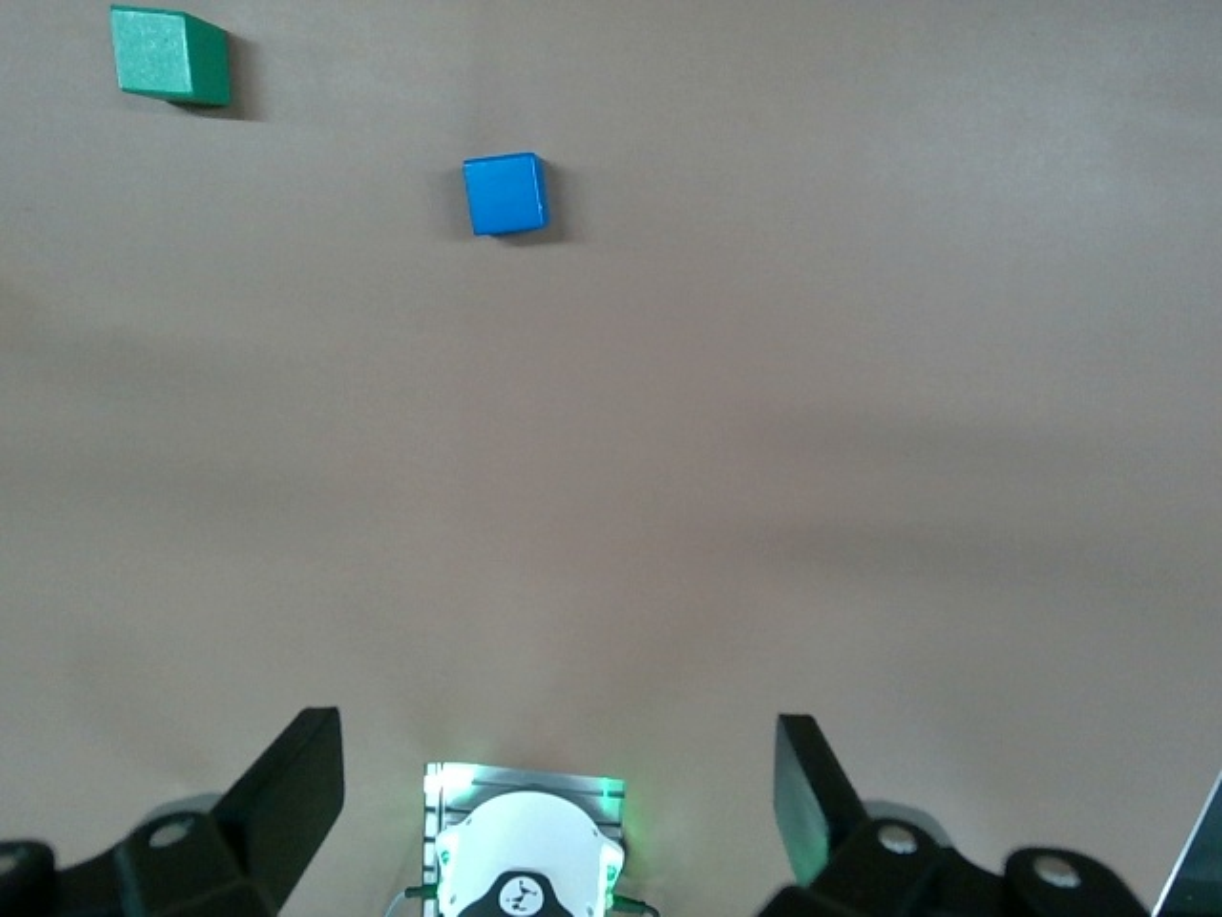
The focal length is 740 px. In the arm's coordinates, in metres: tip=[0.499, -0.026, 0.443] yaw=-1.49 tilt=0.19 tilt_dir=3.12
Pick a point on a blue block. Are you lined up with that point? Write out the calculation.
Blue block: pixel (506, 191)
Spot straight below the gripper: (605, 369)
Offset right in the image ≈ -0.065 m
Offset up in the image ≈ 0.133 m
Image right, in the arm's axes = (cos(yaw), sin(yaw)) = (cos(-1.49), sin(-1.49)) = (0.081, -0.997)
Image up, in the arm's axes = (-sin(yaw), cos(yaw)) = (0.997, 0.081)
Move = offset right × image right + offset up × image up = -0.065 × (0.081, -0.997) + 0.133 × (0.997, 0.081) = (0.127, 0.076) m
New position = tip + move = (0.499, -0.026) + (0.127, 0.076) = (0.626, 0.050) m
Length of the move = √(0.127² + 0.076²) = 0.148 m
Lined up (within 0.02 m)? 0.148 ≥ 0.02, so no
